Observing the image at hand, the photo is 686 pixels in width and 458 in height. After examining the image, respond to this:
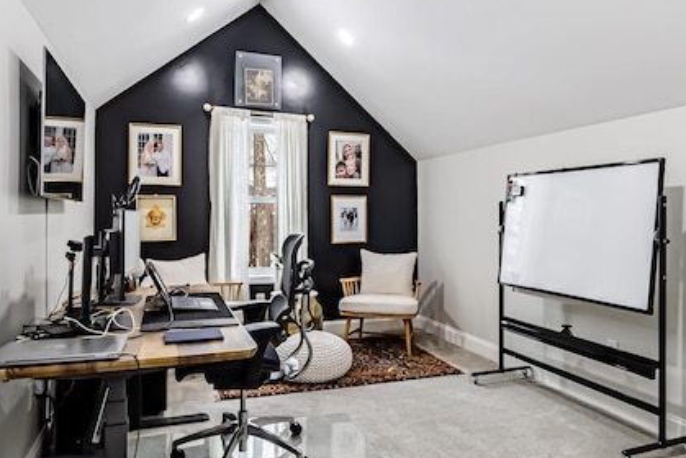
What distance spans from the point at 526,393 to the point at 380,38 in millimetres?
2940

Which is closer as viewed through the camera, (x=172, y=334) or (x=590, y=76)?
(x=172, y=334)

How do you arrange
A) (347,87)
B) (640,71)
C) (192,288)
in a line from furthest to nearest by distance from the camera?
(347,87), (192,288), (640,71)

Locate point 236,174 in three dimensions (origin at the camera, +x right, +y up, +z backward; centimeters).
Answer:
(-106, 55, -484)

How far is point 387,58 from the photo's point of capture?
13.8ft

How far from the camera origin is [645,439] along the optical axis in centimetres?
281

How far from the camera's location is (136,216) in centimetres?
256

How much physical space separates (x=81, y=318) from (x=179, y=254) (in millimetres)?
2773

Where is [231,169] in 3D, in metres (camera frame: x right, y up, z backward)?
(-1.10, 0.59, -4.80)

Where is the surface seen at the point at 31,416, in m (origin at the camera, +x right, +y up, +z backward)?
(-1.48, -0.89, -2.31)

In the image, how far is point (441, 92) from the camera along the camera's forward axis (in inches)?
164

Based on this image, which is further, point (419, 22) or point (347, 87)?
point (347, 87)

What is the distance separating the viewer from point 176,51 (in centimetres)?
435

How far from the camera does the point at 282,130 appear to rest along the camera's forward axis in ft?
16.4

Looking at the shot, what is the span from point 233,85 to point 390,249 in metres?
2.43

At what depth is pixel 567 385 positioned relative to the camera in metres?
3.59

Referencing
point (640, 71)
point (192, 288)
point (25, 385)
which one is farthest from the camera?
point (192, 288)

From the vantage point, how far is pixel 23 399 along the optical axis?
217cm

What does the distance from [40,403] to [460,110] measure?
3.64 metres

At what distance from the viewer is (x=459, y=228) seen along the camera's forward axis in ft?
16.0

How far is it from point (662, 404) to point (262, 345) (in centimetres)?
213

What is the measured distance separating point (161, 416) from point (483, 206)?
123 inches

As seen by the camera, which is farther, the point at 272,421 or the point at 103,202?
the point at 103,202
